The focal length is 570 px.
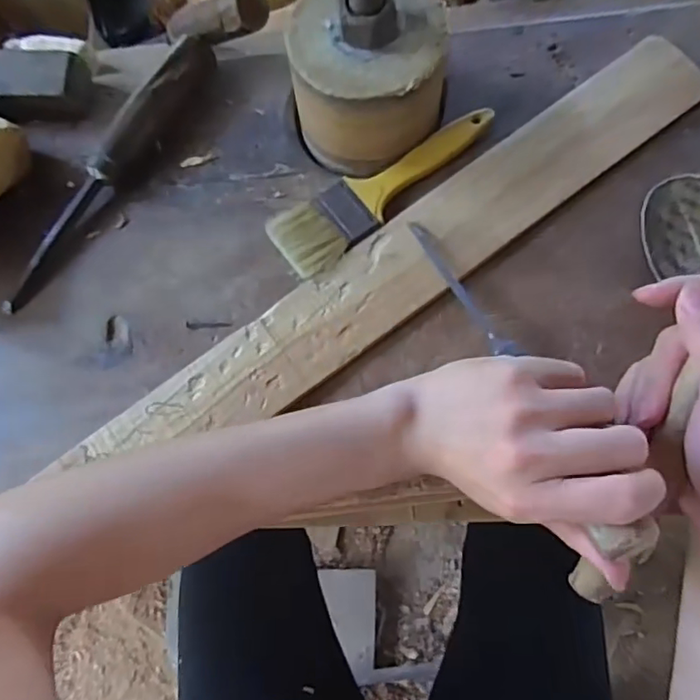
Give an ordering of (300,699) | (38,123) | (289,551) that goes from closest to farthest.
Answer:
(38,123), (300,699), (289,551)

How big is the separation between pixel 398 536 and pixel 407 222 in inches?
31.71

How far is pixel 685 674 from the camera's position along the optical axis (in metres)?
0.33

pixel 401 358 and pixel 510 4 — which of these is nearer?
pixel 401 358

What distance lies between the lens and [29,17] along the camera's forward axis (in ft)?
2.26

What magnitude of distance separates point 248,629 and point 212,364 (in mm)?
341

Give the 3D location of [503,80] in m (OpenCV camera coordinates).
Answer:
(0.113, -0.197, 0.435)

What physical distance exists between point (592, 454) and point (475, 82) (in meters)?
0.30

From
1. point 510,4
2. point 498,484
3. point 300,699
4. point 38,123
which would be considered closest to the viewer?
point 498,484

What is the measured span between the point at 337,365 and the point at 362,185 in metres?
0.13

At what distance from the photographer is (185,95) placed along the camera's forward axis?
0.42 m

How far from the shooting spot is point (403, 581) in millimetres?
1035

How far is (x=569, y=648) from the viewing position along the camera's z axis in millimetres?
552

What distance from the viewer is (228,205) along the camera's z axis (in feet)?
1.34

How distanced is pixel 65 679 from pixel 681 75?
127.8cm

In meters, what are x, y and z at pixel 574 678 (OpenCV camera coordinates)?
(0.219, 0.320, 0.534)

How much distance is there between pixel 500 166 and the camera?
16.07 inches

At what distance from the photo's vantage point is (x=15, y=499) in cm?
28.3

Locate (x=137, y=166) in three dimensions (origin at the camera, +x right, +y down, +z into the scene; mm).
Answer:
(-157, -134, 424)

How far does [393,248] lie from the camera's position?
391 mm

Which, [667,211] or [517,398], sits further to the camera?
[667,211]

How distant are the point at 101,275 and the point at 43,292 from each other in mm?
43

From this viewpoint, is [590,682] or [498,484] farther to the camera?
[590,682]
